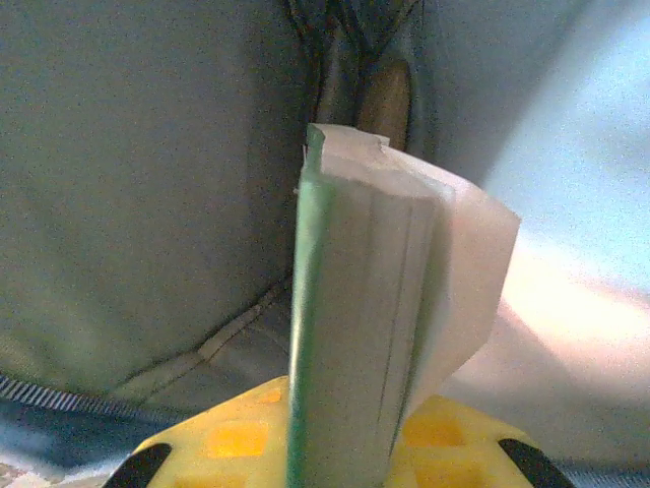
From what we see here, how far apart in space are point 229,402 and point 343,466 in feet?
0.101

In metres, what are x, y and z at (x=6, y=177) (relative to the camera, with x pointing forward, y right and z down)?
(0.138, -0.113, -0.023)

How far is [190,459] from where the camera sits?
58 mm

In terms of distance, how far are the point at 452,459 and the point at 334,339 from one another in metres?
0.029

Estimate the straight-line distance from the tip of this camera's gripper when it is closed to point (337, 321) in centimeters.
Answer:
5.3

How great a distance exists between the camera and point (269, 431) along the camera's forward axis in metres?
0.066

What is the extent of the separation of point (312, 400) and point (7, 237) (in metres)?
0.144

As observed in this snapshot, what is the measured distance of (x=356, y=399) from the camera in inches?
2.02

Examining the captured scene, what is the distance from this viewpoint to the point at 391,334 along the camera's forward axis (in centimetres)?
5.1

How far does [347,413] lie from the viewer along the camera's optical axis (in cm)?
5.1

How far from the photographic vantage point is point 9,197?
139 millimetres

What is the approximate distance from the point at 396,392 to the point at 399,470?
0.038ft

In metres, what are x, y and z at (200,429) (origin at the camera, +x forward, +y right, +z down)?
(0.067, -0.022, 0.031)

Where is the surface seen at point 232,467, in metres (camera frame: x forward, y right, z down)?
(0.057, -0.014, 0.032)

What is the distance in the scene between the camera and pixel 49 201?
0.149 meters

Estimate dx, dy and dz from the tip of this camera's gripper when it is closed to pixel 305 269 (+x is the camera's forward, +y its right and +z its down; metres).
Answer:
(-0.048, -0.004, -0.033)

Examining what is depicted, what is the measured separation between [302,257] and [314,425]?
0.89 inches

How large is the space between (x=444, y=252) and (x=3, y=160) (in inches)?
6.13

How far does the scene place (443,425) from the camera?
0.069 metres

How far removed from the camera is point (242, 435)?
0.218 ft
